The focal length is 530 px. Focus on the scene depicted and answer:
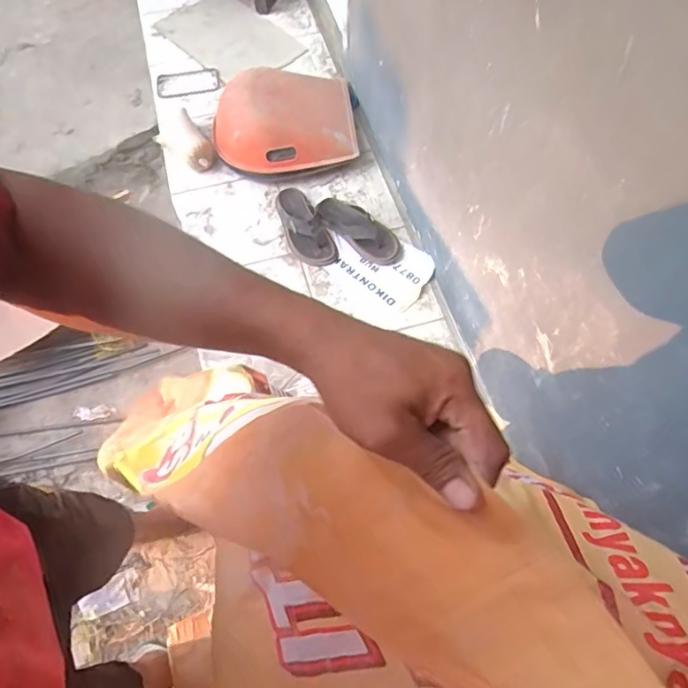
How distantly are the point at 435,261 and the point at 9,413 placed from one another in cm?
122.0

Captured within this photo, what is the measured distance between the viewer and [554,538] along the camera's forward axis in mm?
305

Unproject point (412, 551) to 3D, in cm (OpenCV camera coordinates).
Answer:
(4.3, 13.0, 33.1)

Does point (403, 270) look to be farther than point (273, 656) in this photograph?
Yes

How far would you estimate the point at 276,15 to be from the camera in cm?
200.6

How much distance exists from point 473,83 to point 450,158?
16.7cm

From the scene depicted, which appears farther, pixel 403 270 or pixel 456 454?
pixel 403 270

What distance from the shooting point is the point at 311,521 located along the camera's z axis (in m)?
0.366

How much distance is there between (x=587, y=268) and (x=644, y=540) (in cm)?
36.4

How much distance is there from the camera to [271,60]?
1791 mm

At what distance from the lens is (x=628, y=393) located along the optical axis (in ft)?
2.309

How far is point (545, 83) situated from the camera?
736 millimetres

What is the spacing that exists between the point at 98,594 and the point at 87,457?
0.335m

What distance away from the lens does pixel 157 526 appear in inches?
47.42

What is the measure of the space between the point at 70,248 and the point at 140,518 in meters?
1.032

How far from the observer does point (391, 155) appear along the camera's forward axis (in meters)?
1.565

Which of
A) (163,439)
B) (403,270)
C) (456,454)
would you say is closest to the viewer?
(456,454)

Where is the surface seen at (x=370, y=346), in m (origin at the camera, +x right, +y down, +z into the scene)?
(0.015, 0.001, 0.299)

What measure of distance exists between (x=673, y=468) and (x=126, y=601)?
1192 millimetres

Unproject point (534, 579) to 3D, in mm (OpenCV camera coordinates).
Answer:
(112, 138, 310)

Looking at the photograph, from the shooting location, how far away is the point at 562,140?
719 mm

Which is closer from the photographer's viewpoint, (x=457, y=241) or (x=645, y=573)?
(x=645, y=573)

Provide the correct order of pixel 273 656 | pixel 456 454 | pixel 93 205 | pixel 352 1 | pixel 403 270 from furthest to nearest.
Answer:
pixel 352 1, pixel 403 270, pixel 273 656, pixel 93 205, pixel 456 454
